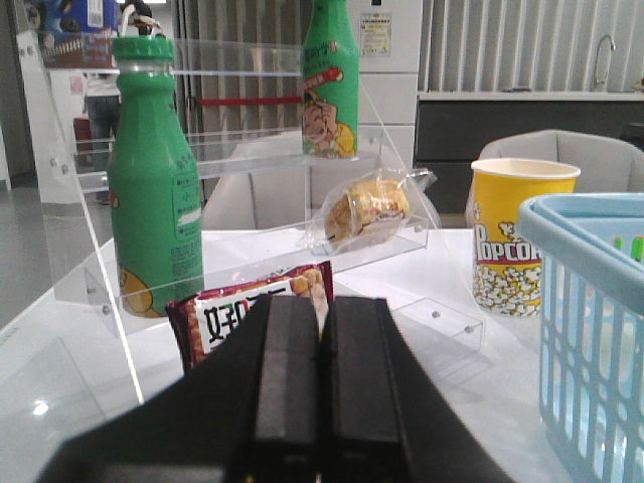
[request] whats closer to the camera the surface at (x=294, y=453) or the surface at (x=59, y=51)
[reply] The surface at (x=294, y=453).
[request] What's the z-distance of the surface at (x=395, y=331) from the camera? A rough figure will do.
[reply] 10 cm.
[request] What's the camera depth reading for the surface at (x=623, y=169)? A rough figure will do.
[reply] 105 cm.
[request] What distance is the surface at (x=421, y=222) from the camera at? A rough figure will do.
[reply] 54 cm.
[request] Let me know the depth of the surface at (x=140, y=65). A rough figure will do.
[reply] 34 cm.
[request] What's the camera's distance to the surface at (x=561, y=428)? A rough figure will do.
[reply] 37 cm.
